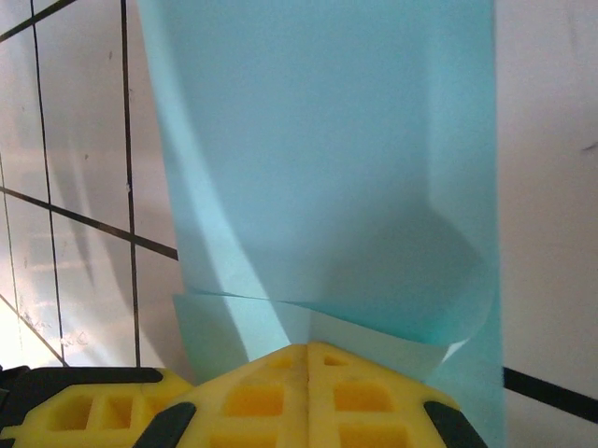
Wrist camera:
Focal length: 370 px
Where along the depth axis is point (477, 78), counting from the camera? [cm] Reply in plain English. Point (477, 78) appears at a camera distance of 6.3 cm.
how far away is point (30, 238) from the camera in this shot
[cm] Reply in plain English. Judging by eye, point (30, 238) is 24.7 cm from the camera.
What's the camera's distance to the paper located at (327, 140)? [cm] Reply in plain English. The distance between the camera and the paper located at (327, 140) comes out to 8.4 cm.
What's the depth of point (263, 325) in this frame? [cm] Reply in plain English. The distance from the camera to point (263, 325) is 10.7 cm.
How much distance separates the camera from point (417, 181)? [cm] Reply in plain English. The z-distance from the camera to point (417, 181) is 7.2 cm.
How distant is the paper located at (327, 140) from point (30, 238)? [cm] Reply in plain English. distance from point (30, 238) to the paper located at (327, 140) is roughly 25.0 cm
Seen from the camera, which is farther off, point (113, 61) or point (38, 239)? Reply in plain English. From the camera's viewpoint, the farther of point (113, 61) and point (38, 239) is point (38, 239).
